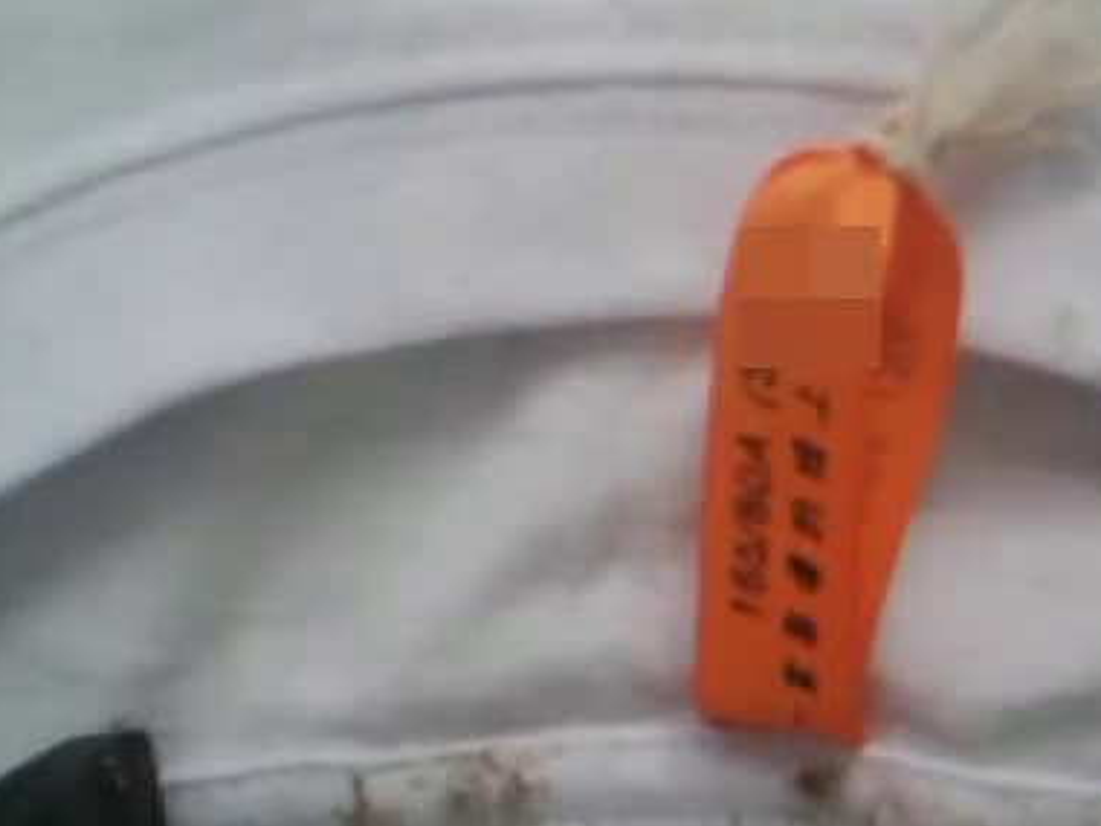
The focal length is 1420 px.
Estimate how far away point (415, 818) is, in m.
0.12
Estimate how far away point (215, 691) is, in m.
0.12
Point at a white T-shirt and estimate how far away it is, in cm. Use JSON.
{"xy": [270, 189], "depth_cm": 11.2}
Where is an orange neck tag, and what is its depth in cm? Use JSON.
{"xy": [844, 285], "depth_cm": 10.2}
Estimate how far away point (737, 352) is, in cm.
10.6
